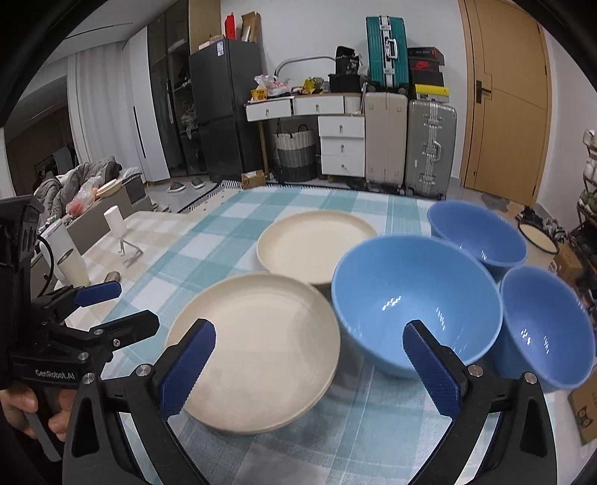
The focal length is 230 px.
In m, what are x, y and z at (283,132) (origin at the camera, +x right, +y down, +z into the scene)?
(-0.257, -1.222, 2.009)

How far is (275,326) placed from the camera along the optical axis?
258 millimetres

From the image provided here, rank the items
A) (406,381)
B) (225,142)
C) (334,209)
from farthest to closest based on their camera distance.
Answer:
(225,142)
(334,209)
(406,381)

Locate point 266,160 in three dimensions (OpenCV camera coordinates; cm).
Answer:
(-43.1, -98.0, 215.4)

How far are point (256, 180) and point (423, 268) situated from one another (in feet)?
6.678

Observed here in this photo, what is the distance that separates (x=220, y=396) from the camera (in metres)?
0.194

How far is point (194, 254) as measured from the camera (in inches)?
16.57

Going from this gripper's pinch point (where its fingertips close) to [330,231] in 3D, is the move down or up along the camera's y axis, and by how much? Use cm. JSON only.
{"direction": "up", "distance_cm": 8.5}

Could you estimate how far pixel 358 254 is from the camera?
26.0 centimetres

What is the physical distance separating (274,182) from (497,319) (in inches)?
85.19

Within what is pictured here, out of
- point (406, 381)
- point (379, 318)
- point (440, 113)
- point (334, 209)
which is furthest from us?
point (440, 113)

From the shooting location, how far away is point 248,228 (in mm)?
489

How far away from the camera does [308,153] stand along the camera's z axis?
1934 millimetres

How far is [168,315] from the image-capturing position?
0.291m

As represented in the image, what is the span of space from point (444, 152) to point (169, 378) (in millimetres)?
1865

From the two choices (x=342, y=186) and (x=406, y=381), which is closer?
(x=406, y=381)

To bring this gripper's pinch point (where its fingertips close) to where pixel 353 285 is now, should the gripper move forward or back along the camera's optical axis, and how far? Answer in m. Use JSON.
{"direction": "forward", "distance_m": 0.121}

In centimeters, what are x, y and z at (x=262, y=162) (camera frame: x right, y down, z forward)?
(-49.1, -98.2, 222.0)

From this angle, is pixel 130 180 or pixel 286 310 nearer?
pixel 286 310

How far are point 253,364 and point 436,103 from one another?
6.115ft

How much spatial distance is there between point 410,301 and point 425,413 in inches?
5.89

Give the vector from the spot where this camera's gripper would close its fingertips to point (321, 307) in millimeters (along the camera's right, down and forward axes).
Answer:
(13, 24, 142)

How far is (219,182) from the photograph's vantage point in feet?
7.560

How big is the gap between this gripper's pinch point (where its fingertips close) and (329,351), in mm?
119

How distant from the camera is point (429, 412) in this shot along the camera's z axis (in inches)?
6.83

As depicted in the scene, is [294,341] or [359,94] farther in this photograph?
[359,94]

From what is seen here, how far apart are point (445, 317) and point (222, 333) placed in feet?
0.912
